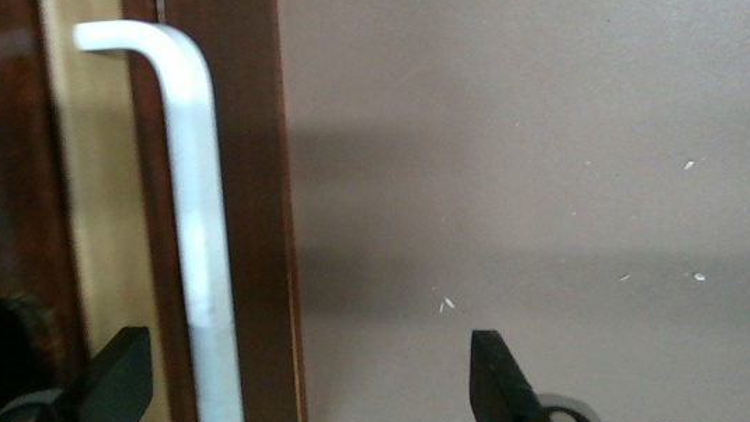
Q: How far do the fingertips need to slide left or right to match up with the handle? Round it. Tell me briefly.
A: My estimate is 0.03 meters to the left.
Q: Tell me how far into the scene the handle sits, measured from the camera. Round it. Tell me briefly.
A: Somewhere near 0.14 meters.
